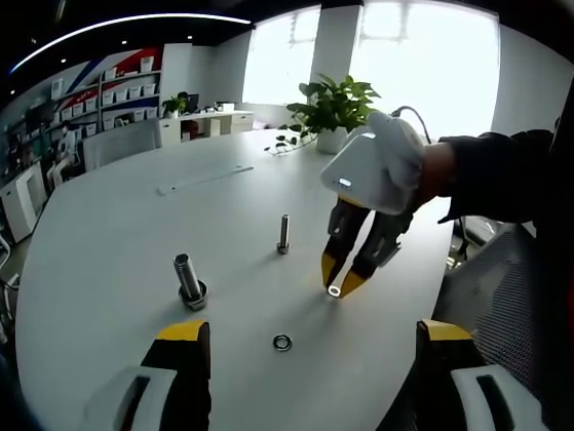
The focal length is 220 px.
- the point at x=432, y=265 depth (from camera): 31 centimetres.
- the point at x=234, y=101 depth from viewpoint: 399 centimetres.
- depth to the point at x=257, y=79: 352 centimetres.
